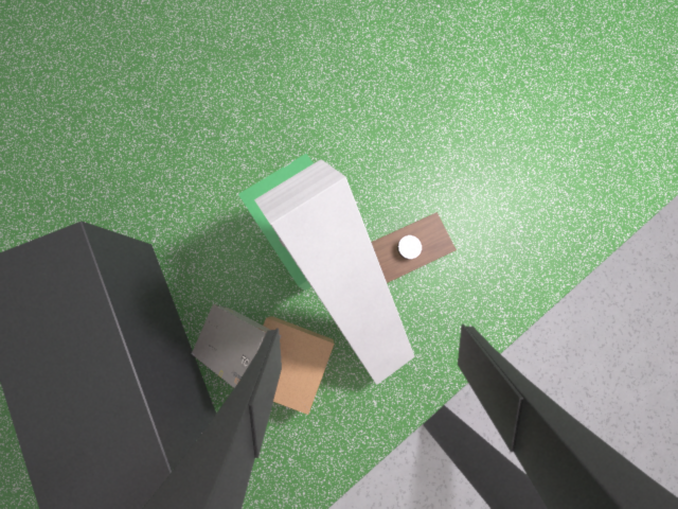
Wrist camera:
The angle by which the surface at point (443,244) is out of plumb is 90°.
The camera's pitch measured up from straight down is 9°.
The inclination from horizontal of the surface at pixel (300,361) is 0°.
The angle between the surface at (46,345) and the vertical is 90°.
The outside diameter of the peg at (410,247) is 2.3 centimetres.
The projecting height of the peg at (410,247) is 1.0 centimetres.
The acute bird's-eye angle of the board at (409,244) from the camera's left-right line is 25°.
